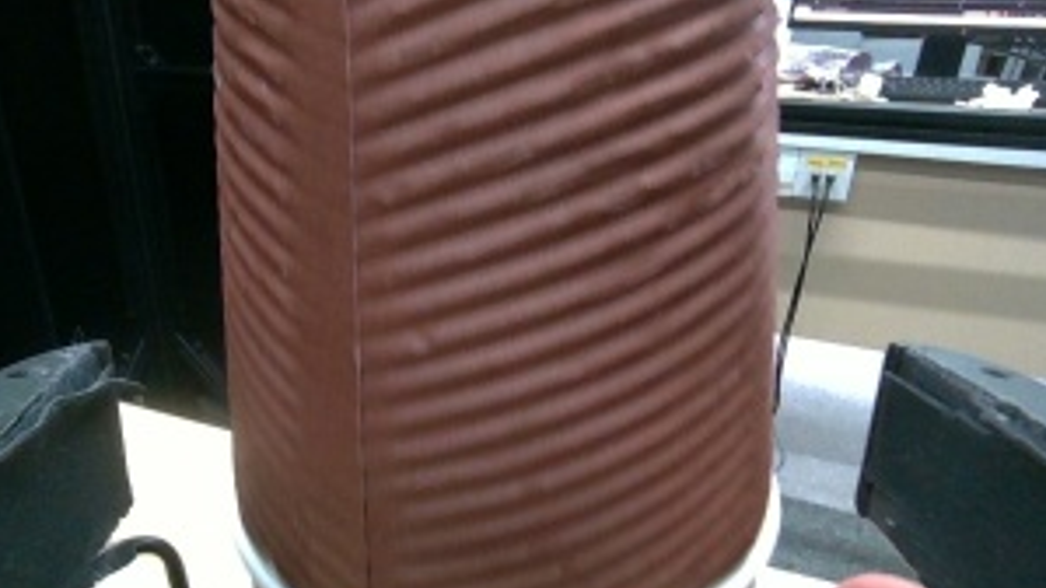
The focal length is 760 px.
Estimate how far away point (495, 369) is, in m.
0.08
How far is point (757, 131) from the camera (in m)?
0.08
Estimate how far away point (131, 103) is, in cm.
123.8
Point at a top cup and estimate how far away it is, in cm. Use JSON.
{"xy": [495, 257], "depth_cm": 7.6}
